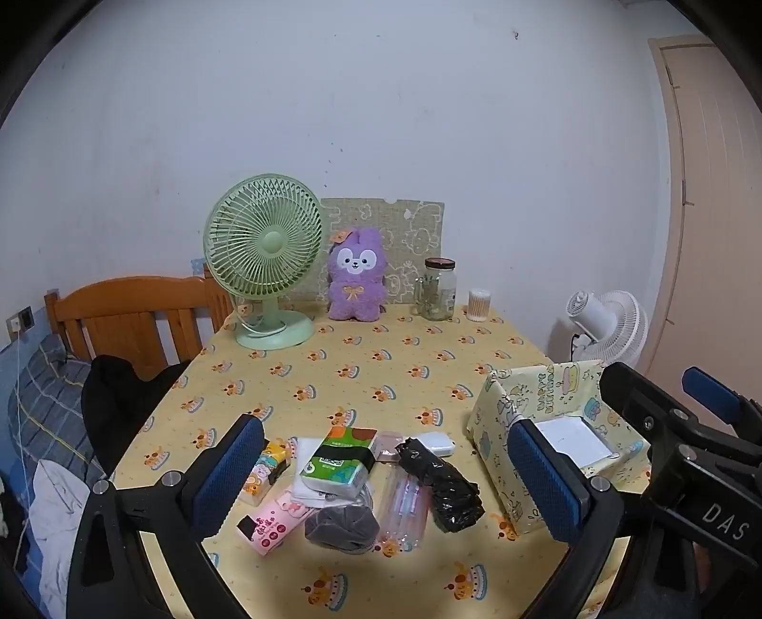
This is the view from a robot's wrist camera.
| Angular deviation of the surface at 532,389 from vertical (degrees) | 6 |
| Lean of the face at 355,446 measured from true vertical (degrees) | 77 |
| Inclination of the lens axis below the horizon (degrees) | 20 |
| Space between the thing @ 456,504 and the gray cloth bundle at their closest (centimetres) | 6.3 |
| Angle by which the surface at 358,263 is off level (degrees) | 53 |
